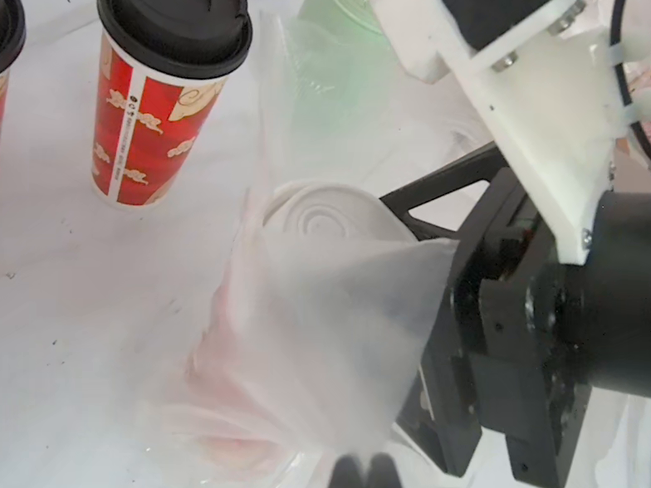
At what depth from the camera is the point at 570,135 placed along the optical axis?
0.147 m

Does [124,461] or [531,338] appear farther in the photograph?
[124,461]

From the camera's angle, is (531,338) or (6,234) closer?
(531,338)

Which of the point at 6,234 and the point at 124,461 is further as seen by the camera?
the point at 6,234

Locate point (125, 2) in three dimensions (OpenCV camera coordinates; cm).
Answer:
(-10.7, -12.3, 29.8)

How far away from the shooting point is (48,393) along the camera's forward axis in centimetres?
36.9

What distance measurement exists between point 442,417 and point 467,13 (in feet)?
0.325

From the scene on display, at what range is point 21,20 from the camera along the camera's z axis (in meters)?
0.276

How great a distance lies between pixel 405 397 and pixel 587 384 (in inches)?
2.04

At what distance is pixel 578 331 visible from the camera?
0.148 metres

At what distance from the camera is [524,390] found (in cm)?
14.2

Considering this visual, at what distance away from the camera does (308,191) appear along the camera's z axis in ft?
0.733

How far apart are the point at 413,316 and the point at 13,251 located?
33.0 cm

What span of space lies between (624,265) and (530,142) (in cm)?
4.0

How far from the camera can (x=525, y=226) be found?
0.511 ft

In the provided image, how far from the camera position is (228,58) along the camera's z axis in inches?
12.85

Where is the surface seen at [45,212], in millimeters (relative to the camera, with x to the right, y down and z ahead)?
(-198, -24, 416)

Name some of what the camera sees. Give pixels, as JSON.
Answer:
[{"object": "carrier bag", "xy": [319, 343]}]
